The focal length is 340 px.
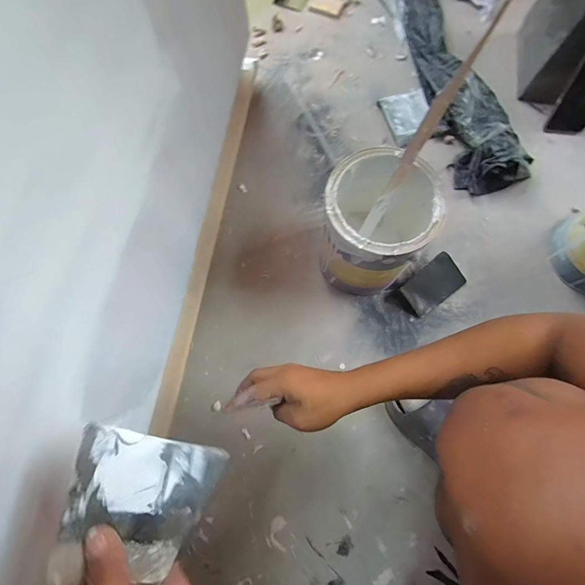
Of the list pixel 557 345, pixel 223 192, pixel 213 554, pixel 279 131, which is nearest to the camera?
pixel 557 345

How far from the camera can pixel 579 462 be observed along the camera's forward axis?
174 mm

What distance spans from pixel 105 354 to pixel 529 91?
1.012 meters

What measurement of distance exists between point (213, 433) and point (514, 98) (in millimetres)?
945

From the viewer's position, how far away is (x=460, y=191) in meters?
0.691

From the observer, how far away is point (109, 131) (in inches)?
12.82

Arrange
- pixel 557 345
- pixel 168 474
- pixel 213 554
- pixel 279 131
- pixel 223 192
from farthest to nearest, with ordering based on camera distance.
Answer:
pixel 279 131
pixel 223 192
pixel 213 554
pixel 557 345
pixel 168 474

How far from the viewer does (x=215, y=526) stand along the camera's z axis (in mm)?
555

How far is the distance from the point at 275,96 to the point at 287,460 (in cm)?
75.9

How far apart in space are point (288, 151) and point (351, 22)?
0.405 meters

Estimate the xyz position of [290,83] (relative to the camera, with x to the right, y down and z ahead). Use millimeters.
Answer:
(-6, -483, 779)

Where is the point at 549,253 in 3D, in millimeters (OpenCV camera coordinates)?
(502, -77, 662)

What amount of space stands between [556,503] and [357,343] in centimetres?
46.4

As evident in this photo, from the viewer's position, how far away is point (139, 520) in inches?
9.83

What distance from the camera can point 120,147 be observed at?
34.1 centimetres

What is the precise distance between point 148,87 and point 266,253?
350mm

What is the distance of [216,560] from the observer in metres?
0.544

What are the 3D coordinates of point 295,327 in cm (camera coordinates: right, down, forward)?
(0.6, 6.6, 63.8)

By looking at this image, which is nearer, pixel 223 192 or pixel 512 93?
pixel 223 192

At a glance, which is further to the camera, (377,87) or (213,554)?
(377,87)

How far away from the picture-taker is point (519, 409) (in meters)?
0.208

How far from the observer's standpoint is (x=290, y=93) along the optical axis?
773mm

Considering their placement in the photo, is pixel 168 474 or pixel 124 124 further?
pixel 124 124
